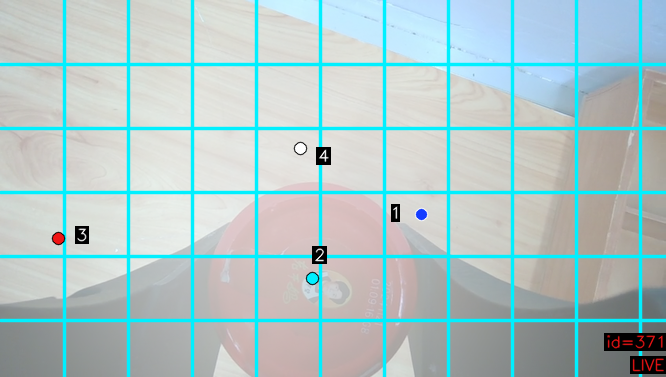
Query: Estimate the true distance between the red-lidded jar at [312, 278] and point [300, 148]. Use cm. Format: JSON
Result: {"value_cm": 15.3}
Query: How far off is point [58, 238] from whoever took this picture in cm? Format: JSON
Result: {"value_cm": 23.2}
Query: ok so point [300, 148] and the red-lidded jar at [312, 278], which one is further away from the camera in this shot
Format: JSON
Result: {"value": "point [300, 148]"}
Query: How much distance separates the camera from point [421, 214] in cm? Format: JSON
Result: {"value_cm": 24.3}
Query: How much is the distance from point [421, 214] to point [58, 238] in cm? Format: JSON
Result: {"value_cm": 25.6}
